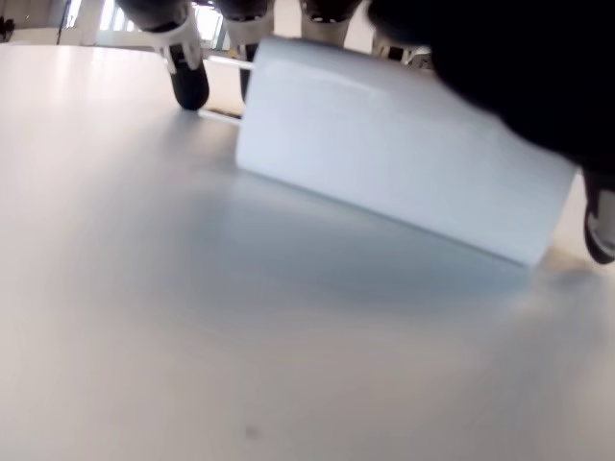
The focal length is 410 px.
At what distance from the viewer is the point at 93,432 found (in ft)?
0.121

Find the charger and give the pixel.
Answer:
[404, 163]
